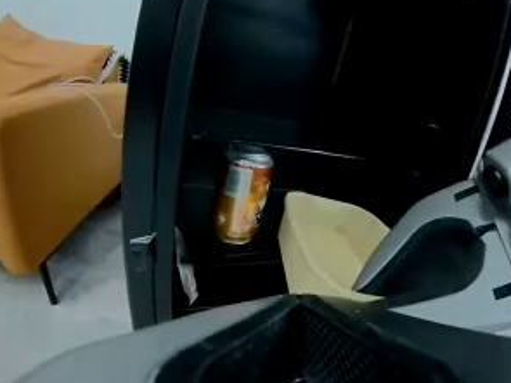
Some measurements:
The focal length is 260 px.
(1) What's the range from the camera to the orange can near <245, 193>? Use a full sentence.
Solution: The camera sees the orange can near <245, 193> at a depth of 0.294 m.
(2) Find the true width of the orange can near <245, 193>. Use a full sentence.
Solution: The true width of the orange can near <245, 193> is 0.053 m.
